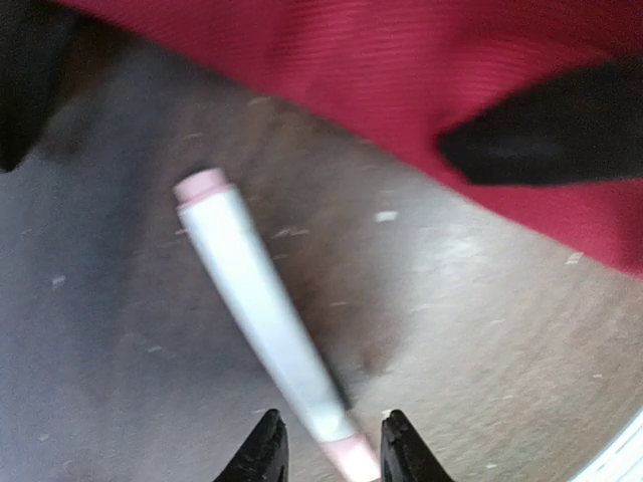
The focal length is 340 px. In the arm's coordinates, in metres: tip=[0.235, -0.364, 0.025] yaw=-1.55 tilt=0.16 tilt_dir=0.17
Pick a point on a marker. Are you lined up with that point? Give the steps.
Marker: at (256, 296)
Spot straight below the gripper: (334, 395)
Gap right in the picture: about -0.022 m
Gap up in the picture: about 0.038 m
Picture right, in the arm's axes = (cos(yaw), sin(yaw)) = (cos(-1.55), sin(-1.55)) = (0.021, -1.000)
Picture up, in the arm's axes = (-sin(yaw), cos(yaw)) = (1.000, 0.021)
Move = gap right * picture right + gap up * picture up = -0.022 * (0.021, -1.000) + 0.038 * (1.000, 0.021) = (0.038, 0.023) m
New position = tip + move = (0.235, -0.364) + (0.038, 0.023) = (0.273, -0.341) m
Distance to move = sqrt(0.038^2 + 0.023^2) = 0.044 m
Lined up (within 0.02 m)? 0.044 >= 0.02, so no
